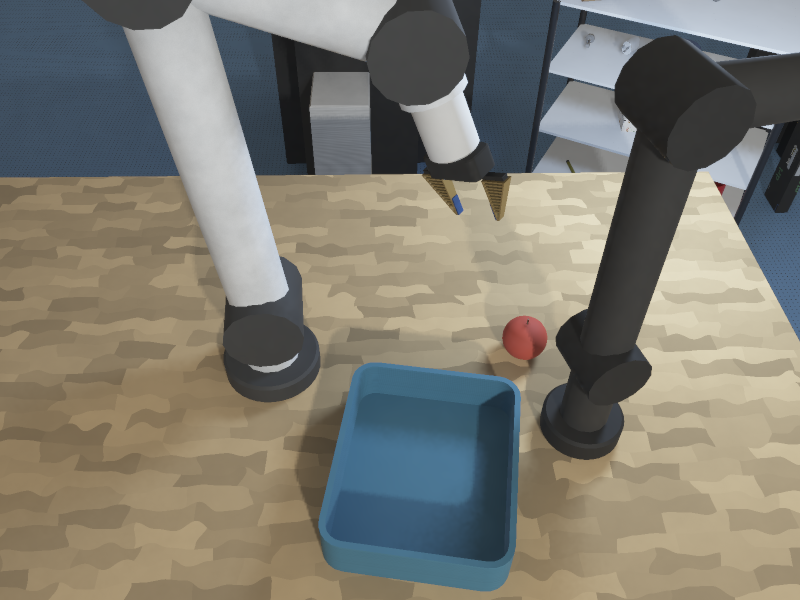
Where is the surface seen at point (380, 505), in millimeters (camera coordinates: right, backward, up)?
(-25, -920, -259)

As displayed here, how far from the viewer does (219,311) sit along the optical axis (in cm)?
115.3

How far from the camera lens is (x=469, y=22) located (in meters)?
2.320

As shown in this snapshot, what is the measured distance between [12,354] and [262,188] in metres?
0.517

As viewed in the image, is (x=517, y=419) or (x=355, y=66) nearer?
(x=517, y=419)

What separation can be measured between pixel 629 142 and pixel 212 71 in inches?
56.18

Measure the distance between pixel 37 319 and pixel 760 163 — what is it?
1552 mm

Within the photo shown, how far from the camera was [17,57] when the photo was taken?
126.83 inches

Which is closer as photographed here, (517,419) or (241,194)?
(241,194)

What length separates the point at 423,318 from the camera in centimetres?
114.7

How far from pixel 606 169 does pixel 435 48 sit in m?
1.481

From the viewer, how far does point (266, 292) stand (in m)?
0.920

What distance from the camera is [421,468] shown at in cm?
95.8

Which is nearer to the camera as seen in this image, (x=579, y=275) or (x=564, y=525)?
(x=564, y=525)

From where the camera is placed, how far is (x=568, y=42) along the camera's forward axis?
6.277ft

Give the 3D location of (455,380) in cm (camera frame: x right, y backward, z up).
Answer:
(7.6, -99.7, -11.0)

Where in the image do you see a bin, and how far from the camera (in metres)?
(425,478), 0.948 metres

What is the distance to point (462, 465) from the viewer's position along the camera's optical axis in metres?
0.962
